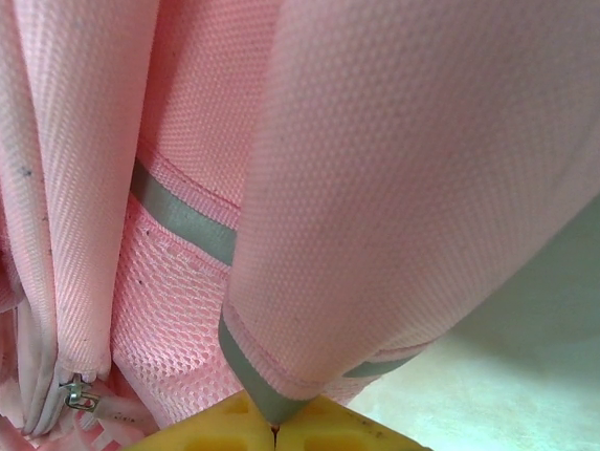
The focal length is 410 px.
Prompt: If the camera pans right, will the pink backpack fabric @ (205, 197) drift toward the middle of the frame?
Response: no

Prompt: After the wrist spins the camera 360 degrees about its viewing axis, where does the pink backpack fabric @ (205, 197) appear, left or right?
Response: left

